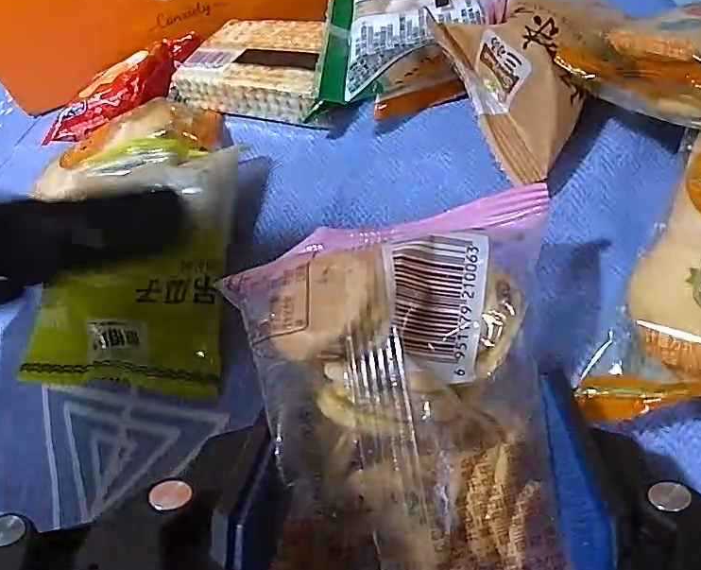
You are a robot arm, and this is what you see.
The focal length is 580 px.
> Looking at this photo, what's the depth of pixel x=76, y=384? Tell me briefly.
180 millimetres from the camera.
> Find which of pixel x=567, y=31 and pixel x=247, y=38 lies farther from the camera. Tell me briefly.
Pixel x=247, y=38, by depth.
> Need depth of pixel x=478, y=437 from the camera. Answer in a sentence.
It's about 101 millimetres away.
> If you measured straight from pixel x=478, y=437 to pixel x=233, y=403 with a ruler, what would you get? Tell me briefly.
84 millimetres or so.
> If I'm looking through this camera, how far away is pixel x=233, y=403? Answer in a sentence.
I'd estimate 163 millimetres.
